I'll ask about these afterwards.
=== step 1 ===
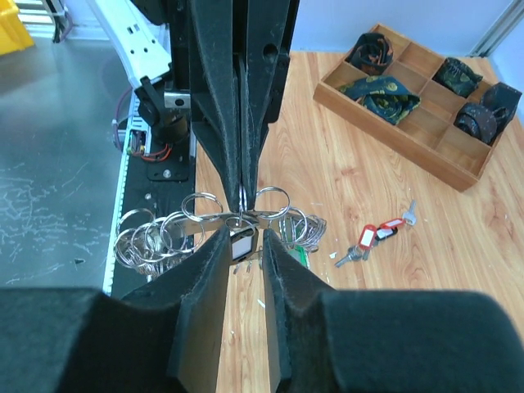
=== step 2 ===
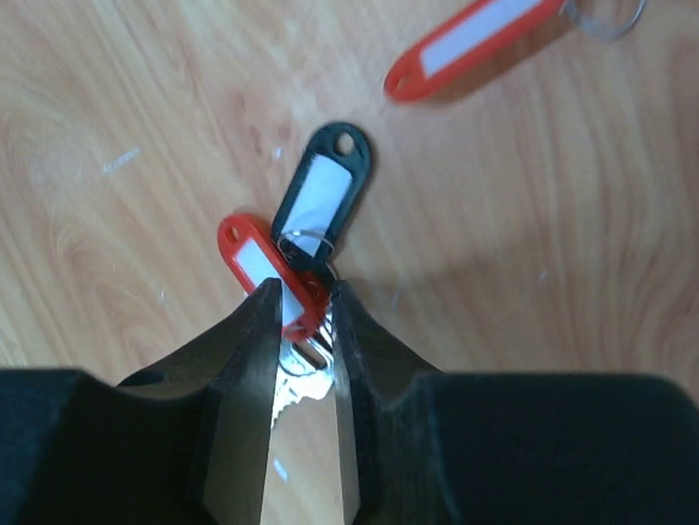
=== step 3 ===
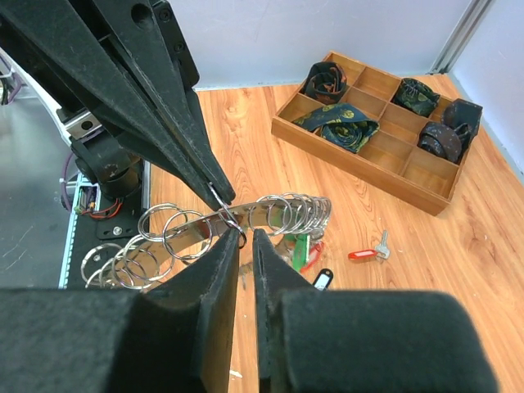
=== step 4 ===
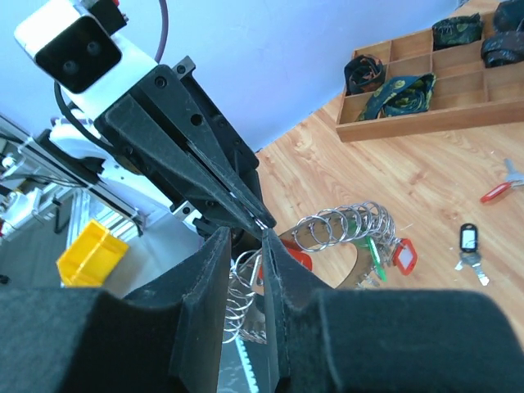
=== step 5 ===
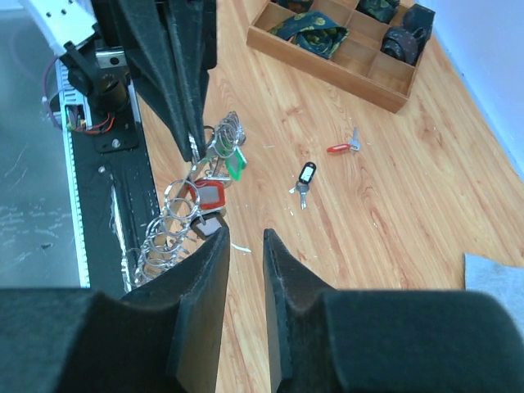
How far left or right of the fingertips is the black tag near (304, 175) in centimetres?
9 to the right
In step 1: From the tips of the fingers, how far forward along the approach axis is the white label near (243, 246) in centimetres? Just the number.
1
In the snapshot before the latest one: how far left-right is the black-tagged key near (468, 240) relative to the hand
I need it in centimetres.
31 to the right
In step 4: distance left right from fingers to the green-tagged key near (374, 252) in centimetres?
8 to the right
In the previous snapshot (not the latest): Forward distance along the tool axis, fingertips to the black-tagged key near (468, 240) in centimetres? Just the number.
16
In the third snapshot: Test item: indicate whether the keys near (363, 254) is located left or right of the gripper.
right
